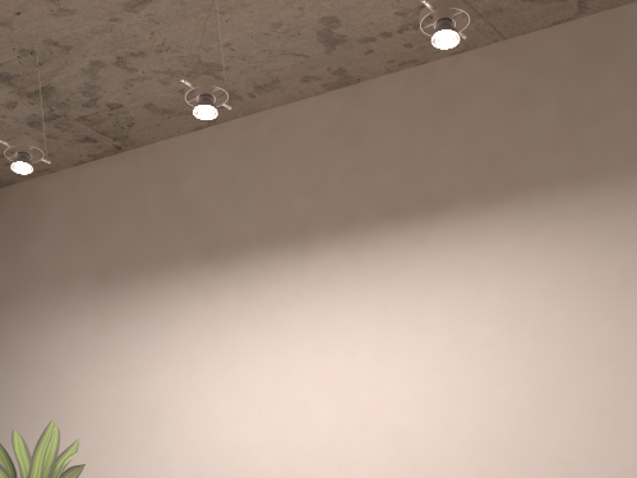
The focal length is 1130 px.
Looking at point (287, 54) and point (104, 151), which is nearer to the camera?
point (287, 54)

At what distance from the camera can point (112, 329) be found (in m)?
4.67

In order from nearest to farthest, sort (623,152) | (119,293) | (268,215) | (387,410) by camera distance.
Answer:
1. (623,152)
2. (387,410)
3. (268,215)
4. (119,293)

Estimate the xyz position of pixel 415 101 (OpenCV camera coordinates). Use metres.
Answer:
(0.35, -0.49, 4.08)

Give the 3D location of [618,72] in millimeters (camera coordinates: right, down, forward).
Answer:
(957, -528, 3630)

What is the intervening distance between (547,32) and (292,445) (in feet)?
5.46

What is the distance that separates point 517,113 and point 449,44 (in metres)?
0.89

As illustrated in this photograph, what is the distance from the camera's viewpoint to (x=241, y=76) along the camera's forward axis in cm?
423

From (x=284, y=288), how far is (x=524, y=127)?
107 centimetres

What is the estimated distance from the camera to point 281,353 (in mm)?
4113

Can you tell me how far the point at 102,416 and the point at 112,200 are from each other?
942mm

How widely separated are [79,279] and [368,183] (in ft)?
4.87

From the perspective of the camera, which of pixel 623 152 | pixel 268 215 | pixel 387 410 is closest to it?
pixel 623 152

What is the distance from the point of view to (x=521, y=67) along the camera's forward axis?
3.85 meters

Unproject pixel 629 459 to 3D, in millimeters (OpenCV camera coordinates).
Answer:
(911, 643, 3239)

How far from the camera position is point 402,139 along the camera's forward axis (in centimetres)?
406

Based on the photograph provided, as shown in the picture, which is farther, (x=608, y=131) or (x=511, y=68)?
(x=511, y=68)

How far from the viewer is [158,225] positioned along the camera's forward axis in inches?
184

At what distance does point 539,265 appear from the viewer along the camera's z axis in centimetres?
360

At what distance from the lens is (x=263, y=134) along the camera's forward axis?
4.47m

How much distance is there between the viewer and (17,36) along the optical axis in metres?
4.00

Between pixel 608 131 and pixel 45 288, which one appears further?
pixel 45 288

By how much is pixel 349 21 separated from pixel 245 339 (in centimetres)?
123
